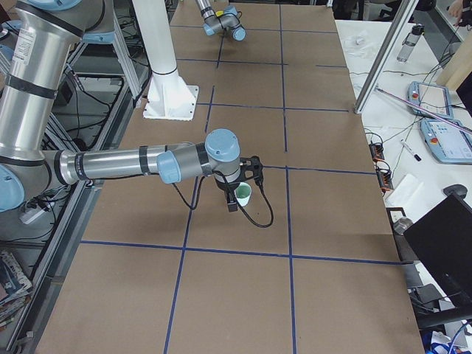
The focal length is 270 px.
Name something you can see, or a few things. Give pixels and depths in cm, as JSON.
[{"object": "white pedestal column with base", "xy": [170, 97], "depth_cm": 138.3}, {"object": "aluminium frame post", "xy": [405, 12], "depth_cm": 101.6}, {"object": "black monitor", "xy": [442, 238], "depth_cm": 82.4}, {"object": "clear water bottle", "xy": [410, 41], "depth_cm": 181.8}, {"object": "long reacher grabber stick", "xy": [445, 119], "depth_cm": 152.0}]
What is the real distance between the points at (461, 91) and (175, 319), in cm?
214.3
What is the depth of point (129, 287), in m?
0.947
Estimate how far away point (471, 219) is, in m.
0.730
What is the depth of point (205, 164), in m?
0.625
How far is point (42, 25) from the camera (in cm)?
51.6
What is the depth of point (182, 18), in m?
2.043
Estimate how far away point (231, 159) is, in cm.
62.6
